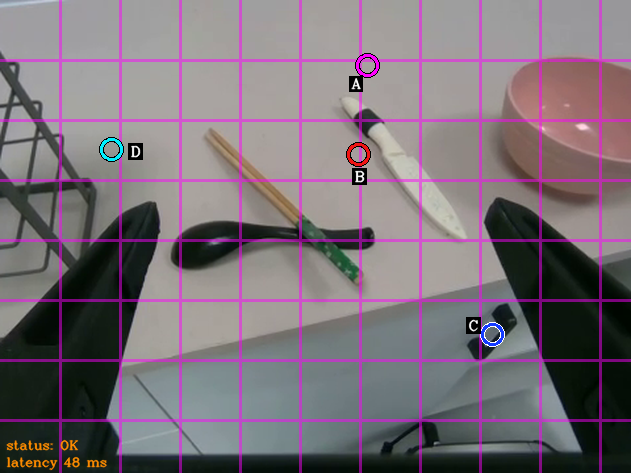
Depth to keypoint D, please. About 17.0 in
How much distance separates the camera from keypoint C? About 19.4 in
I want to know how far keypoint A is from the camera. About 21.6 in
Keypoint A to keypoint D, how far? About 12.7 in
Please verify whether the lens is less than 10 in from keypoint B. No
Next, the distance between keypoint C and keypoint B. About 9.9 in
